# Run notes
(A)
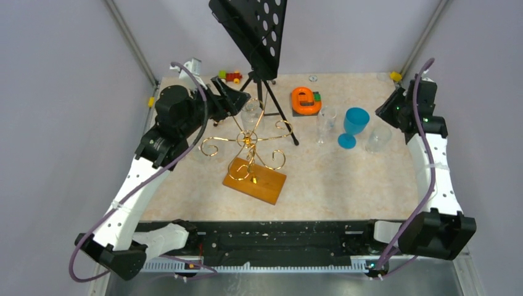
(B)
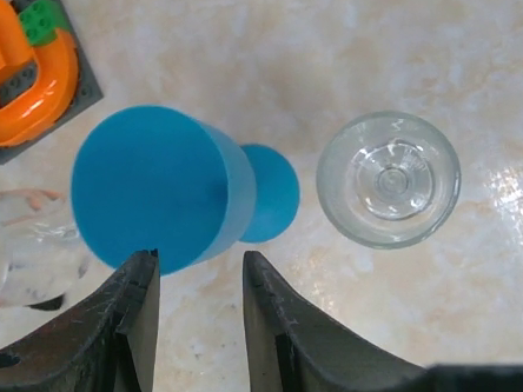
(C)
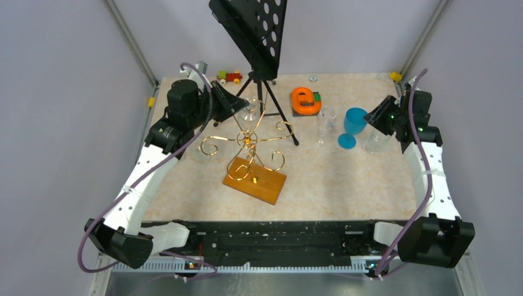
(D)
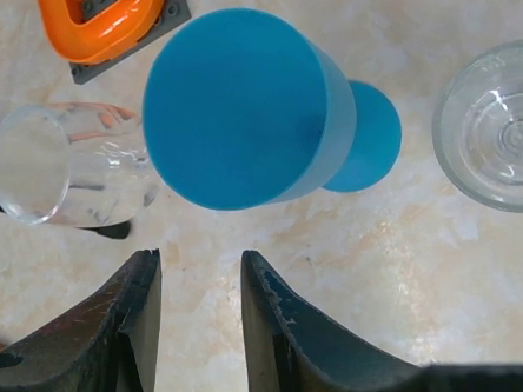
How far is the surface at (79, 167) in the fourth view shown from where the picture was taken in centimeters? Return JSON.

{"result_cm": 23.2}

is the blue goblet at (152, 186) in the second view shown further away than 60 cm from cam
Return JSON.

{"result": false}

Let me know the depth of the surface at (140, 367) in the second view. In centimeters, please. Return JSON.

{"result_cm": 10.3}

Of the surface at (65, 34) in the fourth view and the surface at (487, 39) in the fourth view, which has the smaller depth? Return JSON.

{"result": "surface at (487, 39) in the fourth view"}

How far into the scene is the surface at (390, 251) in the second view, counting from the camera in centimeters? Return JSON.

{"result_cm": 36.6}

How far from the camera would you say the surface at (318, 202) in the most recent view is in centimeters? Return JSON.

{"result_cm": 36.3}

